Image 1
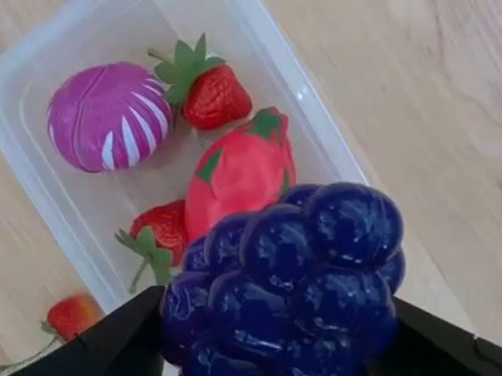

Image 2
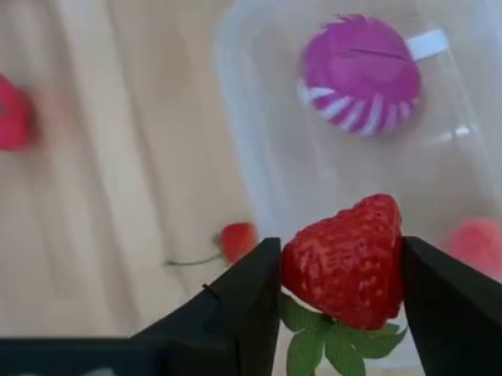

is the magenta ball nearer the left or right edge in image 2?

right

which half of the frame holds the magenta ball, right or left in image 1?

left

